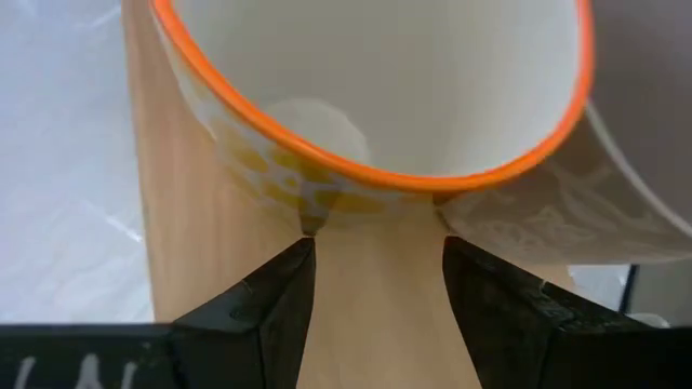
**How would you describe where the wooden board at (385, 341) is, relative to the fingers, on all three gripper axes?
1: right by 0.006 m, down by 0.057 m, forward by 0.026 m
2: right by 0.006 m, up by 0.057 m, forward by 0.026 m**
1

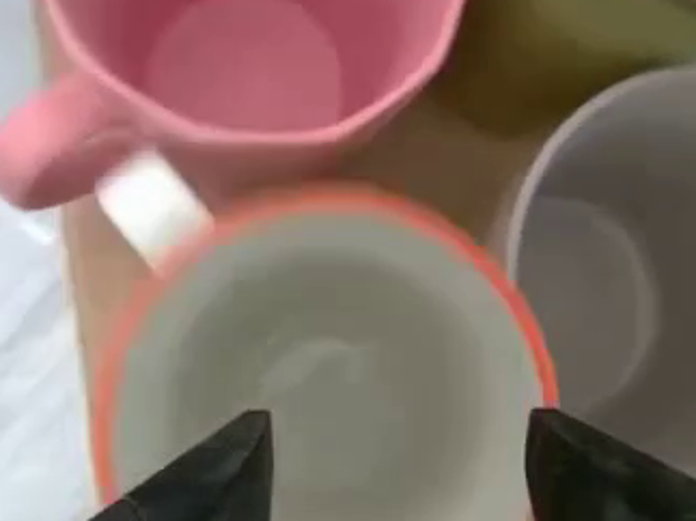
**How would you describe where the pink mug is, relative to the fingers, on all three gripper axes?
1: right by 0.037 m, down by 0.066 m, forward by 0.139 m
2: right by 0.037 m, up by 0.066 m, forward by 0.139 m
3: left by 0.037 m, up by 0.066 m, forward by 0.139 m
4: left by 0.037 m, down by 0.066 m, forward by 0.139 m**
3

